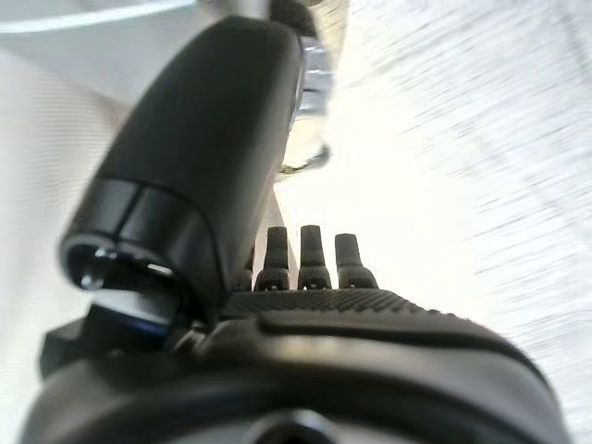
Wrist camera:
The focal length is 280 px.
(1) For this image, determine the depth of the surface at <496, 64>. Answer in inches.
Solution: Around 18.4 inches.
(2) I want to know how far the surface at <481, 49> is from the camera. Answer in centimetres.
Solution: That's 47.0 centimetres.
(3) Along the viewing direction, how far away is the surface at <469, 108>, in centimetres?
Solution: Depth: 48.8 centimetres.
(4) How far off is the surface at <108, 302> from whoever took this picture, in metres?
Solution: Roughly 0.055 metres.
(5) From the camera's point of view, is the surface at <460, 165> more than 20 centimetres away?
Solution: yes
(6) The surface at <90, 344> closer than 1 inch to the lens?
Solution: no
